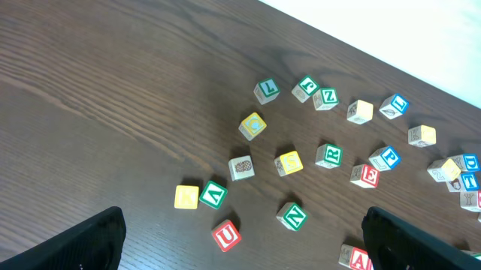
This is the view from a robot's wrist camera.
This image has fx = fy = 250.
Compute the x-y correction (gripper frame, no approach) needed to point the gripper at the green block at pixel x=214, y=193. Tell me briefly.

It's 1.5 in left and 5.9 in down.

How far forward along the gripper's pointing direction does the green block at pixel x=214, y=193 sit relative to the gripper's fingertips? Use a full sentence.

Moving straight along its axis, the tool tip reaches the level of the green block at pixel x=214, y=193 after 7.8 in.

